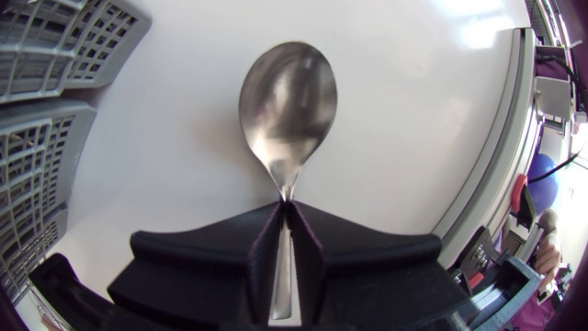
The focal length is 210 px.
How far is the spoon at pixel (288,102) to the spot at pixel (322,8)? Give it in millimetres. 57
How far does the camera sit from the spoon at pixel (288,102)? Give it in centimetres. 8.8
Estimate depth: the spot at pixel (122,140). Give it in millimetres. 93
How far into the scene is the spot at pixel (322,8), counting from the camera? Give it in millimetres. 91
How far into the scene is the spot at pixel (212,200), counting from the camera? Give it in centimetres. 10.8
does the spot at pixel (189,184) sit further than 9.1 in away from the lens no
